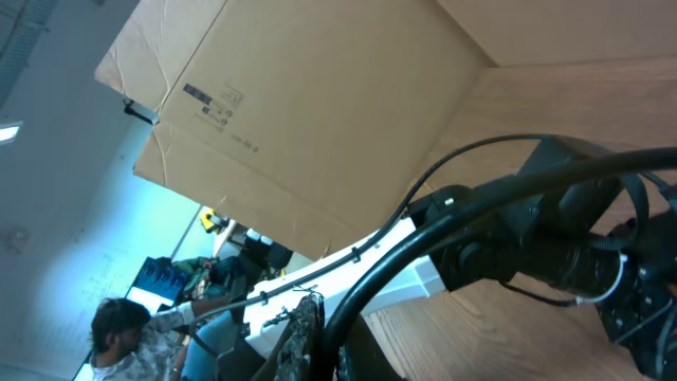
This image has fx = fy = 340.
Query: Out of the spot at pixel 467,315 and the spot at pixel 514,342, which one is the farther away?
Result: the spot at pixel 467,315
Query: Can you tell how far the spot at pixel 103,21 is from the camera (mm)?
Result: around 2740 mm
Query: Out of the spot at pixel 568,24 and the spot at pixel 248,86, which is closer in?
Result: the spot at pixel 568,24
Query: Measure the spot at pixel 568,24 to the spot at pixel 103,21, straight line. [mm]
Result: around 3289 mm
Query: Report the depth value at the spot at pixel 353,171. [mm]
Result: around 961 mm
